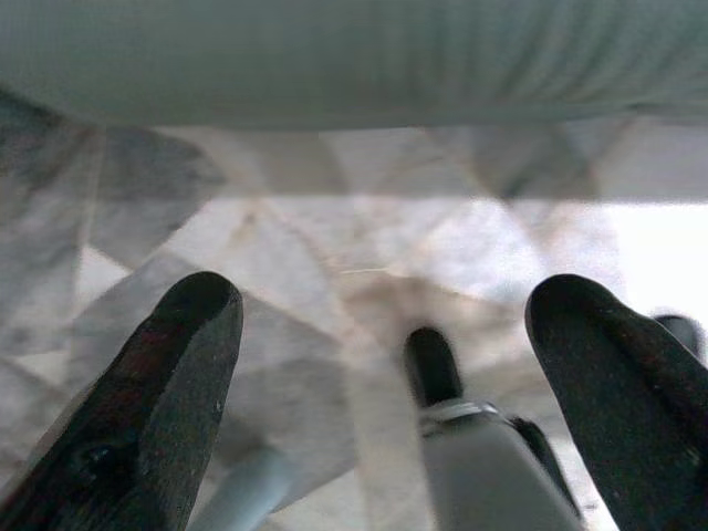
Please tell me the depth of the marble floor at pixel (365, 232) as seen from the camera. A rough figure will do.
656 mm.
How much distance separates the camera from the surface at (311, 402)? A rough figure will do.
667 mm.
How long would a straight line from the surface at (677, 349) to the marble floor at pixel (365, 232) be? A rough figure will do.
592 mm.
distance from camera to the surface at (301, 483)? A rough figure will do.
678 mm.
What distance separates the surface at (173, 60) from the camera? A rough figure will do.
249 mm.
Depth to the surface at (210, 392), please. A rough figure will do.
84 mm.
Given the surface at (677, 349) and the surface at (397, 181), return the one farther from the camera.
The surface at (397, 181).
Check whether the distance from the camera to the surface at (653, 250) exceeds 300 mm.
Yes.
